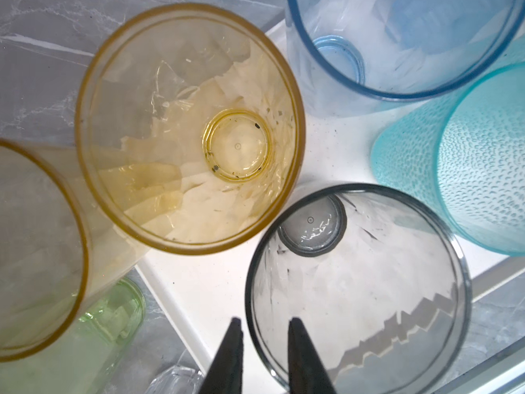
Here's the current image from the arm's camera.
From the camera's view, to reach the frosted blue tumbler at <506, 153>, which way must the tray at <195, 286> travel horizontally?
right
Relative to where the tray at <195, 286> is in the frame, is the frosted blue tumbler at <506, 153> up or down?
up
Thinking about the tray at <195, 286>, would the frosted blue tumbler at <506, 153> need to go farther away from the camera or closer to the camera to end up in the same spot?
farther
